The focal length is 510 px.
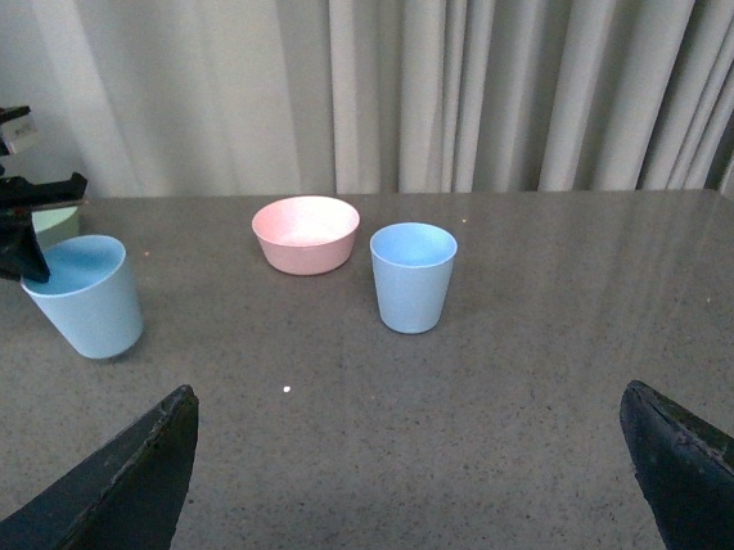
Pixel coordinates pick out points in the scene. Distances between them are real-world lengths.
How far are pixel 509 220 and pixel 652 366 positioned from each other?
11.22 inches

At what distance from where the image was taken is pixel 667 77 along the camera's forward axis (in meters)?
0.639

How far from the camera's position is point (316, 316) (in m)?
0.499

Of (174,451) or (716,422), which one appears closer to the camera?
(174,451)

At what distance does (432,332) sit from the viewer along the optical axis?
0.479 m

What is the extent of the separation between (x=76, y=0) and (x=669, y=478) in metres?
0.731

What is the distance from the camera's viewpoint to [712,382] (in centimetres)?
42.1

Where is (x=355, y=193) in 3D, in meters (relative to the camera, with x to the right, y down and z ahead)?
(-0.017, -0.118, 0.747)

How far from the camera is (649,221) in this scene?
2.192 ft

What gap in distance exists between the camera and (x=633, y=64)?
2.114 feet

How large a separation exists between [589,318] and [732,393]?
5.08 inches

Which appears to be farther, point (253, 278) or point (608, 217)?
point (608, 217)

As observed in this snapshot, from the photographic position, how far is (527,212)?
0.694m

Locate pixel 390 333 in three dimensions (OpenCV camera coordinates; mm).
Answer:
(21, 55, 478)

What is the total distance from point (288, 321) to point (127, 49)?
16.66 inches

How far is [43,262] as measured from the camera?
0.374 meters

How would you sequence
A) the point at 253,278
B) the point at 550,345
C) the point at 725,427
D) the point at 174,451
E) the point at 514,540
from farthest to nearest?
the point at 253,278 > the point at 550,345 > the point at 725,427 > the point at 514,540 > the point at 174,451

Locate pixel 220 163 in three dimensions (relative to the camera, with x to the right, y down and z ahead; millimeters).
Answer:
(-211, -160, 736)

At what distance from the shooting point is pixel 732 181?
719mm

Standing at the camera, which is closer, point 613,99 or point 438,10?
point 438,10

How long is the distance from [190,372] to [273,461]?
124 millimetres

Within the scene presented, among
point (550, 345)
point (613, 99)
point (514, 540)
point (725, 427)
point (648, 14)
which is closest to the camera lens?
point (514, 540)

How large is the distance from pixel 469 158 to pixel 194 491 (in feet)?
1.803
